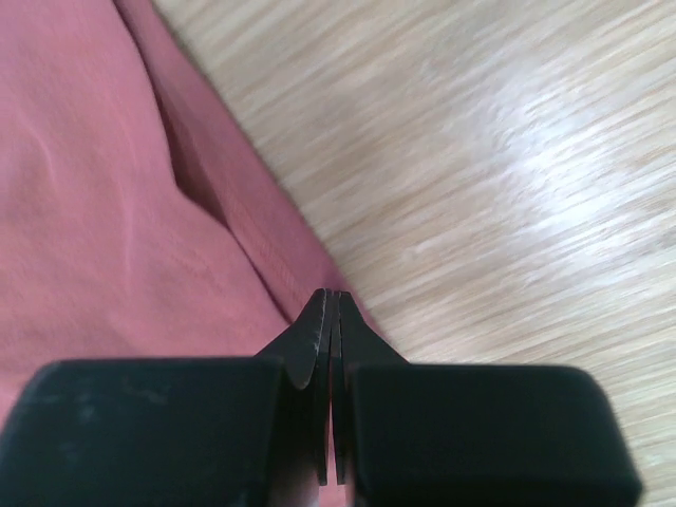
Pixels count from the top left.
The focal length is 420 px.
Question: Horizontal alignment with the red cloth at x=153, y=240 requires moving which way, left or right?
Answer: left

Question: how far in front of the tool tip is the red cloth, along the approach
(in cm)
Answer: 2.1 centimeters

